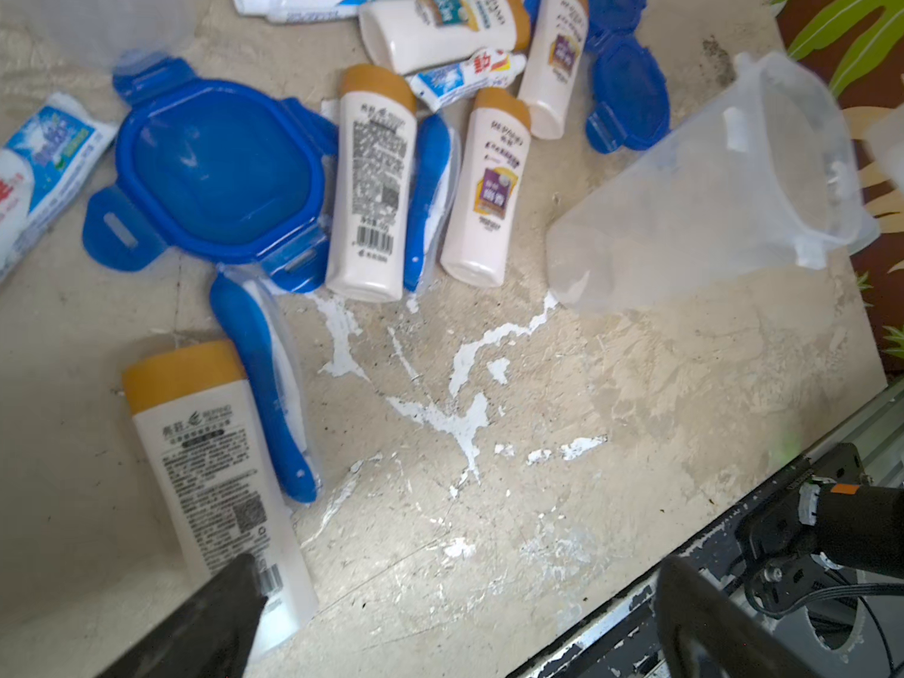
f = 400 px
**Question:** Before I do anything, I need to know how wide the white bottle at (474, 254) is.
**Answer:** Probably around 3.6 centimetres.

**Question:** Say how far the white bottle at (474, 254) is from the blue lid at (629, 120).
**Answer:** Estimated: 20.6 centimetres.

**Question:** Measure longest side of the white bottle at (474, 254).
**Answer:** 12.2 centimetres, roughly.

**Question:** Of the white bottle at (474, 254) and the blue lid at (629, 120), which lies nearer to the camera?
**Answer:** The white bottle is nearer.

